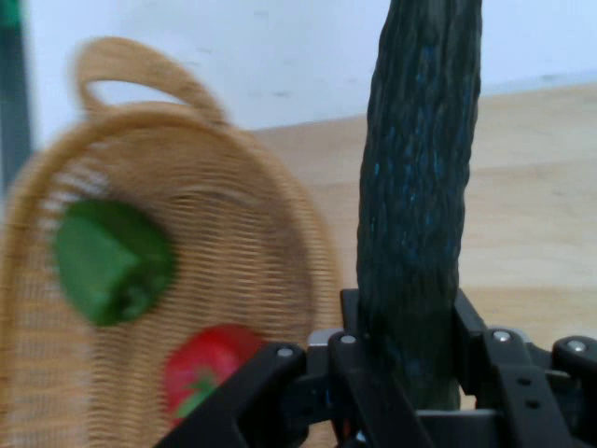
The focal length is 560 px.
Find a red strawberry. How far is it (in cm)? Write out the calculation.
Position in the image: (210, 363)
Edges: (163, 399), (242, 326)
Apparent size = √((242 - 163)² + (399 - 326)²) = 108 px
Real size ≈ 6.4 cm
Depth = focal length · real size / apparent size = 560 · 6.4 / 108 = 33.2 cm
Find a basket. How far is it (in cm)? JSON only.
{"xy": [242, 243], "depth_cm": 40.3}
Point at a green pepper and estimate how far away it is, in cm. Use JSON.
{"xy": [112, 261], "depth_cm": 36.8}
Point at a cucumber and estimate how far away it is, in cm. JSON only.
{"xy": [420, 186], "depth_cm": 14.1}
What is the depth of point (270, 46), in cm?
43.3
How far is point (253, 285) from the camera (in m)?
0.398
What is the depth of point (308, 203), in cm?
31.5
